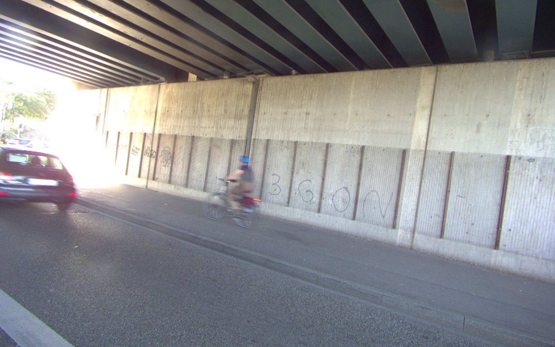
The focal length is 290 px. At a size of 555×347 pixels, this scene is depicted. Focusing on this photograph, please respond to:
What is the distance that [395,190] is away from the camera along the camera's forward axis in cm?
738

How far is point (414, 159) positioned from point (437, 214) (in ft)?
4.56

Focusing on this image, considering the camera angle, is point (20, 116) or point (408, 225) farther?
point (20, 116)

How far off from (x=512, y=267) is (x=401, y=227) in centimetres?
229

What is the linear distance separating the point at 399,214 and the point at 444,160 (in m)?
1.64

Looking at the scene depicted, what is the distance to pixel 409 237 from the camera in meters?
7.20

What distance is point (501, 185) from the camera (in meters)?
6.28

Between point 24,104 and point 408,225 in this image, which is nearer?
point 408,225

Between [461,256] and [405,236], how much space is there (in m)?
1.25

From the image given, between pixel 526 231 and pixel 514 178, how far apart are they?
110 centimetres

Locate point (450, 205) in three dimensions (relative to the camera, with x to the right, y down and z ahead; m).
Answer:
(4.07, 0.55, 6.75)

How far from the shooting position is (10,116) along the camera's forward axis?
172 ft

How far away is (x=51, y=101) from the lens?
68.7 m

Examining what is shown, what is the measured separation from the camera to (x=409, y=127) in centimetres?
730

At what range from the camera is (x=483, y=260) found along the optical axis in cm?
636

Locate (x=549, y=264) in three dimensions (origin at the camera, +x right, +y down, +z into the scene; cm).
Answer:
(550, 162, 580)

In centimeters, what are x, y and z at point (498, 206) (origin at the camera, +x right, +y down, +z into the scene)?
(486, 53, 630)

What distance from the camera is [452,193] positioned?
6.75m

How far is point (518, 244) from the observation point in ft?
20.0

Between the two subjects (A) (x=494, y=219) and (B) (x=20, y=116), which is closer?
(A) (x=494, y=219)

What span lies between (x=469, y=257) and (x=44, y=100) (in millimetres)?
77383
